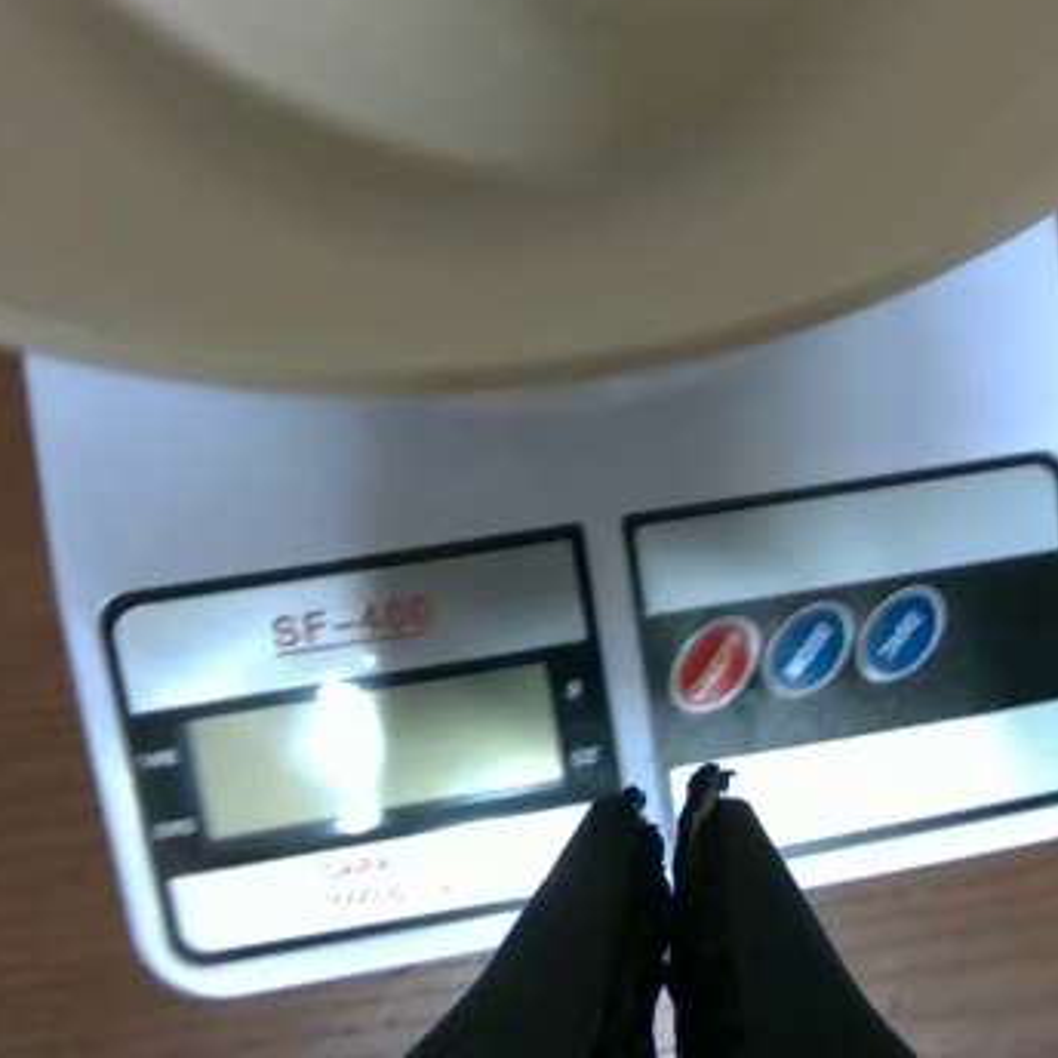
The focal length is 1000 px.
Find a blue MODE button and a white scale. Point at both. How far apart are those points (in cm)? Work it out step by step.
Blue MODE button: pixel (905, 622), depth ≈ 15.1 cm
White scale: pixel (441, 613), depth ≈ 14.3 cm
Gap in the image plane ≈ 6.8 cm
Depth gap = 15.1 − 14.3 = 0.8 cm
Total distance = √(gap in the image plane² + depth gap²) = √(6.8² + 0.8²) = 6.8 cm
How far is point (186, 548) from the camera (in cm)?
13.8
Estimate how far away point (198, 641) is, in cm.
13.9
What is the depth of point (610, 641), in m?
0.147
